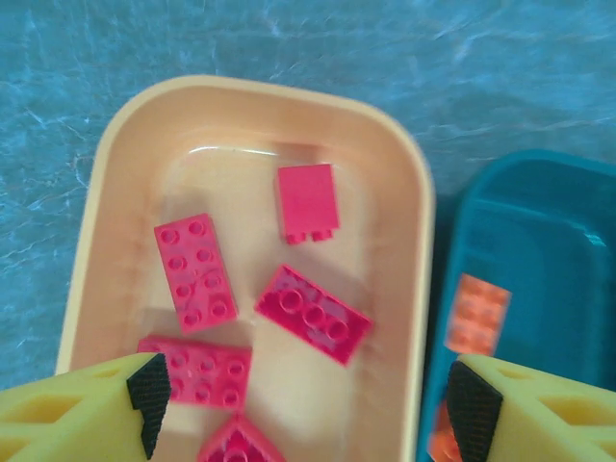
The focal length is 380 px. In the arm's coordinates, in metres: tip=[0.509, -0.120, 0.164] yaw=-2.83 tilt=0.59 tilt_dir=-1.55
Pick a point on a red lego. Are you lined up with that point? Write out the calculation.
Red lego: at (292, 302)
Spot straight below the gripper: (270, 317)
Offset right in the image ≈ 0.013 m
Offset up in the image ≈ 0.008 m
Image right, in the arm's axes = (cos(yaw), sin(yaw)) = (cos(-2.83), sin(-2.83)) = (-0.952, -0.307)
Image up, in the arm's axes = (-sin(yaw), cos(yaw)) = (0.307, -0.952)
Move = offset right · image right + offset up · image up = 0.013 · (-0.952, -0.307) + 0.008 · (0.307, -0.952) = (-0.010, -0.012) m
New position = tip + move = (0.509, -0.120) + (-0.010, -0.012) = (0.499, -0.132) m
Distance to move = √((-0.010)² + (-0.012)²) = 0.016 m
Lined up (within 0.02 m)? 0.016 < 0.02, so yes
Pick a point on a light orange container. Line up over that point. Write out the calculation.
Light orange container: at (197, 144)
Spot straight below the gripper: (270, 317)
Offset right in the image ≈ -0.043 m
Offset up in the image ≈ 0.105 m
Image right, in the arm's axes = (cos(yaw), sin(yaw)) = (cos(-2.83), sin(-2.83)) = (-0.952, -0.307)
Image up, in the arm's axes = (-sin(yaw), cos(yaw)) = (0.307, -0.952)
Move = offset right · image right + offset up · image up = -0.043 · (-0.952, -0.307) + 0.105 · (0.307, -0.952) = (0.073, -0.087) m
New position = tip + move = (0.509, -0.120) + (0.073, -0.087) = (0.582, -0.207) m
Distance to move = √(0.073² + (-0.087)²) = 0.114 m
Lined up before the move (within 0.02 m)? 0.114 ≥ 0.02, so no
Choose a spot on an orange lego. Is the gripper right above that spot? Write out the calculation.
Orange lego: at (482, 302)
Spot straight below the gripper: (270, 317)
Offset right in the image ≈ 0.134 m
Offset up in the image ≈ 0.004 m
Image right, in the arm's axes = (cos(yaw), sin(yaw)) = (cos(-2.83), sin(-2.83)) = (-0.952, -0.307)
Image up, in the arm's axes = (-sin(yaw), cos(yaw)) = (0.307, -0.952)
Move = offset right · image right + offset up · image up = 0.134 · (-0.952, -0.307) + 0.004 · (0.307, -0.952) = (-0.126, -0.045) m
New position = tip + move = (0.509, -0.120) + (-0.126, -0.045) = (0.383, -0.165) m
Distance to move = √((-0.126)² + (-0.045)²) = 0.134 m
Lined up (within 0.02 m)? 0.134 ≥ 0.02, so no
